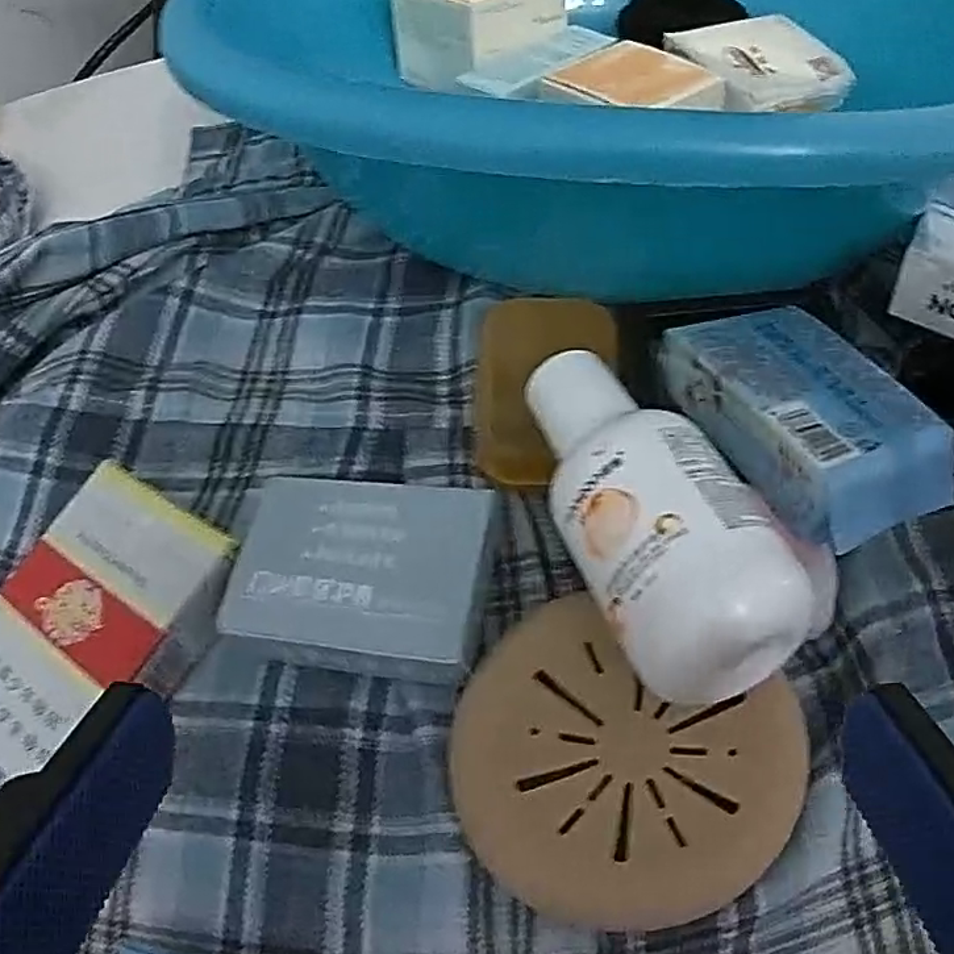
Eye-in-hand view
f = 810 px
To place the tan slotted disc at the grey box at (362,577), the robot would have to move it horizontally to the left in the image.
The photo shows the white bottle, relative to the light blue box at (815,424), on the left.
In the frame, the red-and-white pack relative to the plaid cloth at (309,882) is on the left.
